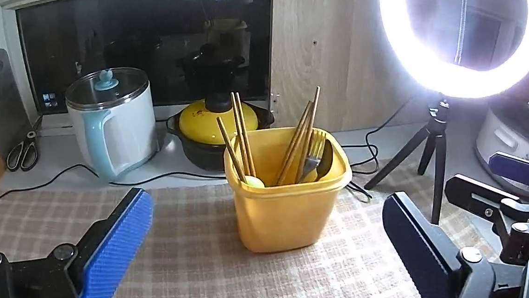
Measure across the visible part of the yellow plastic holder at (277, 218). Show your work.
Actual span ≈ 13.5 cm
Opposite edges: (234, 198), (351, 173)
Span in pixels = √((351 - 234)² + (198 - 173)²) = 120 px
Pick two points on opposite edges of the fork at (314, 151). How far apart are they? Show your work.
Actual span ≈ 6.4 cm
Opposite edges: (308, 174), (321, 129)
Span in pixels = √((321 - 308)² + (174 - 129)²) = 47 px
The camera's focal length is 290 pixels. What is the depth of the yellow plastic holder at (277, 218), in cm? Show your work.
Distance = focal length · actual span / span in pixels = 290 · 13.5 / 120 = 32.6 cm
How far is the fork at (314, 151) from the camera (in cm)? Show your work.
Distance = focal length · actual span / span in pixels = 290 · 6.4 / 47 = 39.5 cm
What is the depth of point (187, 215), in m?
0.41
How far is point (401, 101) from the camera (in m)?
0.66
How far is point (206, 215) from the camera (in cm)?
41.3
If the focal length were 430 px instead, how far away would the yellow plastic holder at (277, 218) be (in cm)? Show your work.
Distance = focal length · actual span / span in pixels = 430 · 13.5 / 120 = 48.4 cm
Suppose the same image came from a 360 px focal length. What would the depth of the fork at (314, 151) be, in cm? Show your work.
Distance = focal length · actual span / span in pixels = 360 · 6.4 / 47 = 49.0 cm
